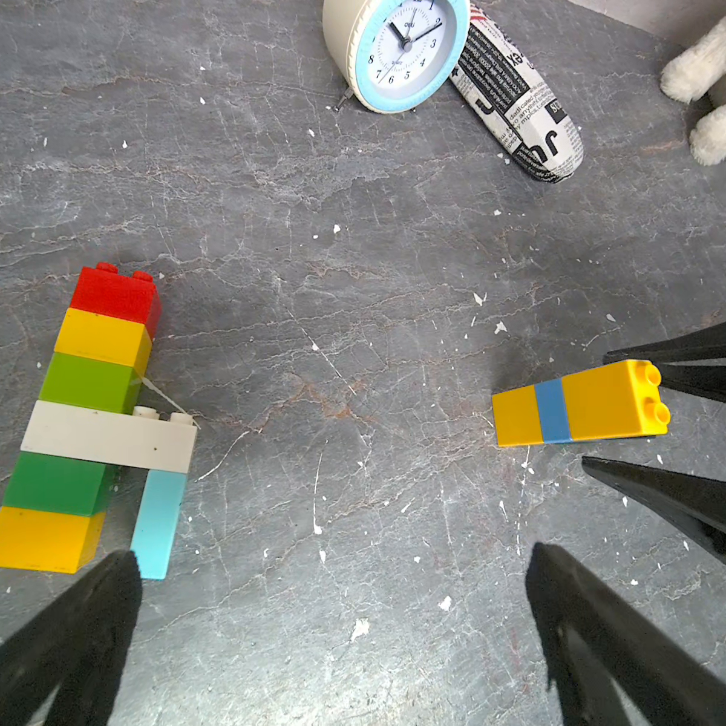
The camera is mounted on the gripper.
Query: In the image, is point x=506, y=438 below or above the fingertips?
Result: Point x=506, y=438 appears above the fingertips in the image.
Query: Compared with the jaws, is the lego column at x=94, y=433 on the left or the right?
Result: left
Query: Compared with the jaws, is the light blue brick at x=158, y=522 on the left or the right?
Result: left
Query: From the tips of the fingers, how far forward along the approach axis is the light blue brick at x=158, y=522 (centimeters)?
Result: Estimated 5.7 centimeters.
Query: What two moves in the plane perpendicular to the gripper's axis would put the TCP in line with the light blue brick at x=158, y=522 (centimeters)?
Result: Shift 7.3 centimeters left and 4.8 centimeters down.
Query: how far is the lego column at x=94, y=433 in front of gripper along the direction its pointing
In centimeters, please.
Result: Looks like 7.3 centimeters.
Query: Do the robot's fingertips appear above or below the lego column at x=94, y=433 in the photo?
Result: In the photo, the robot's fingertips are below the lego column at x=94, y=433.
